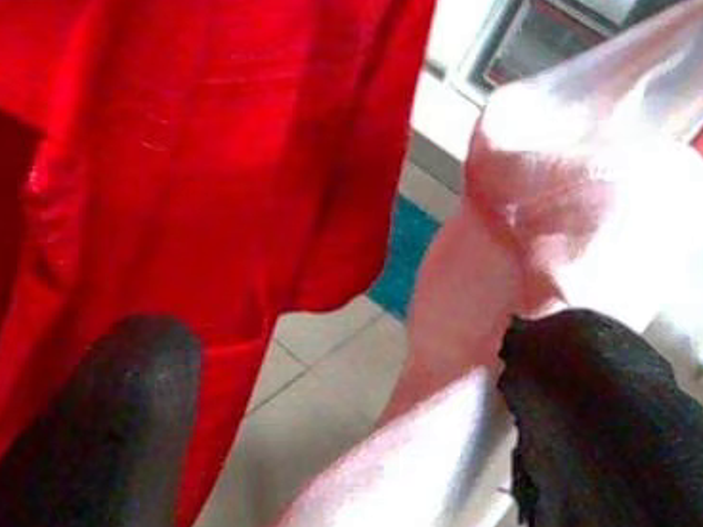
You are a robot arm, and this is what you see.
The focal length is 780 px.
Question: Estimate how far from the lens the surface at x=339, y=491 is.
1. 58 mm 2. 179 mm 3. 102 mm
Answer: 3.

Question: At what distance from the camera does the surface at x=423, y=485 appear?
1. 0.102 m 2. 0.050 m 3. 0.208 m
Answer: 1.

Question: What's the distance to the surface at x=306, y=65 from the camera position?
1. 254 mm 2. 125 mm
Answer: 1.

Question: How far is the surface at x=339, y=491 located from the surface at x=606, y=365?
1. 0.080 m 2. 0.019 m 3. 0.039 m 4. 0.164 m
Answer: 3.

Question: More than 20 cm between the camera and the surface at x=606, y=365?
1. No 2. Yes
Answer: 1.

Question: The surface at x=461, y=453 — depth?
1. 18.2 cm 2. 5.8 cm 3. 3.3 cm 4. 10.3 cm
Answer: 4.

